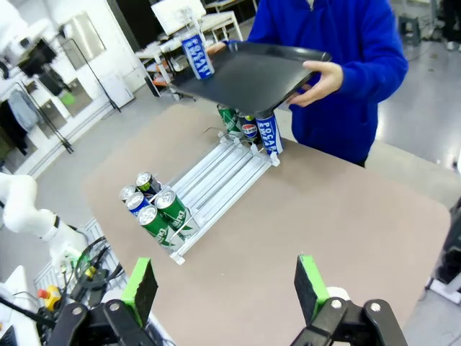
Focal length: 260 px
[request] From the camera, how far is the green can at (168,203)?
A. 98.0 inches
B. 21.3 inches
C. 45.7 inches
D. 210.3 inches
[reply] B.
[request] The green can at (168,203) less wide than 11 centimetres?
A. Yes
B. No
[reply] A.
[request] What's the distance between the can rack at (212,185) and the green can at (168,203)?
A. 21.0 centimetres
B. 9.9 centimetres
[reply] A.
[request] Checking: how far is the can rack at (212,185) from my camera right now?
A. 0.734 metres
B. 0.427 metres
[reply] A.
